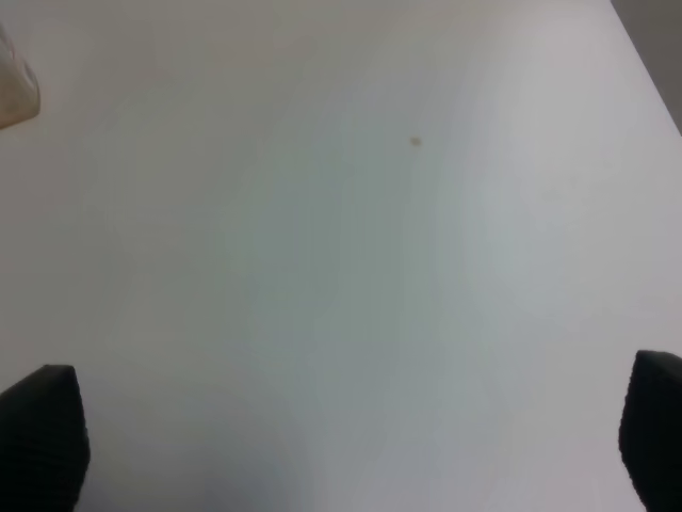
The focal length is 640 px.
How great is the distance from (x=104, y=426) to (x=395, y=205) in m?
0.219

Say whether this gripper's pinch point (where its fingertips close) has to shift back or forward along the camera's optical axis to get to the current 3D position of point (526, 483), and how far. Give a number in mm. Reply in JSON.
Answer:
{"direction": "forward", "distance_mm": 208}

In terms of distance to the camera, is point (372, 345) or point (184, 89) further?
point (184, 89)

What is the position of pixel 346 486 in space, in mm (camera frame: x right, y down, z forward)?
(4, 115, 328)

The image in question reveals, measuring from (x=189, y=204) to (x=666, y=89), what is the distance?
14.01 inches

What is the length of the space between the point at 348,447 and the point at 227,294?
0.119 m

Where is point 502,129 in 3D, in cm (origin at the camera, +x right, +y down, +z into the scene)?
(11.6, -9.2, 45.6)

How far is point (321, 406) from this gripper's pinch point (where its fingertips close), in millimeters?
237

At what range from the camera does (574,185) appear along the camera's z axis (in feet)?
1.400

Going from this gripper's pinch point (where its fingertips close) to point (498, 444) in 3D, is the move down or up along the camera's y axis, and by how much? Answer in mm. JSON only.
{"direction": "down", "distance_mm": 66}

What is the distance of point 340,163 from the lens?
1.458 feet

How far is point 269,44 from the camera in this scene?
1.682 ft

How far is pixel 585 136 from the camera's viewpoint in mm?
449

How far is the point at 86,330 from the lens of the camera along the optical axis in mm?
382

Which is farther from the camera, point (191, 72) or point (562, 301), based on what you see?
point (191, 72)

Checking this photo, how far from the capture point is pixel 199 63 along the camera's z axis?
1.644ft

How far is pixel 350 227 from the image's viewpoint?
16.33 inches

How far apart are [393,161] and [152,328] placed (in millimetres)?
194

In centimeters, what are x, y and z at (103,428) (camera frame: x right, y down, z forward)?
(-12.7, 9.1, 35.0)

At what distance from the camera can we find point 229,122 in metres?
0.468

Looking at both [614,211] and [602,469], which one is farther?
[614,211]

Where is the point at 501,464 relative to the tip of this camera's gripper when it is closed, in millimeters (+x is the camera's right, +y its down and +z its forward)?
(79, 74, 213)

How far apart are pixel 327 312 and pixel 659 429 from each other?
0.915 feet

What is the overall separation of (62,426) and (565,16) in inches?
20.40

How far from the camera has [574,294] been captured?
0.384 m
